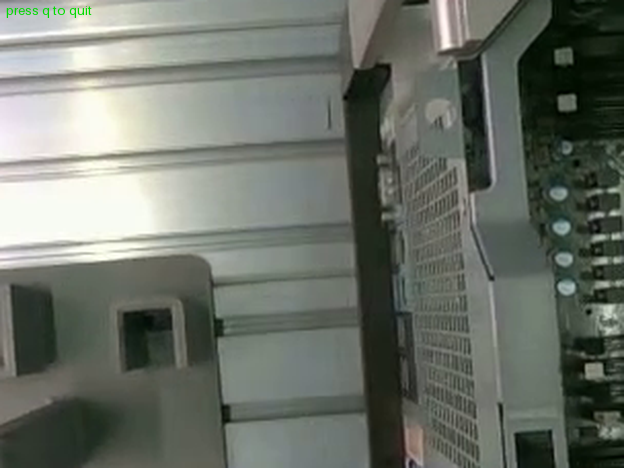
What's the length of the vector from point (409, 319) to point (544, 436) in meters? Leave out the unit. 0.122
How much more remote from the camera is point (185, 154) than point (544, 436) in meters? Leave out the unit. 0.171
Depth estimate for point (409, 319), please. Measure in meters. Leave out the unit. 0.325
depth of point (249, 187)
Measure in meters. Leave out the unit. 0.376
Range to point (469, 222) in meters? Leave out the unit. 0.224
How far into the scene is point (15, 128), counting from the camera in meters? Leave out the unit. 0.372
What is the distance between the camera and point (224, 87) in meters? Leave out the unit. 0.379
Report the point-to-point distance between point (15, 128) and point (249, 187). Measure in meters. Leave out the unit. 0.112
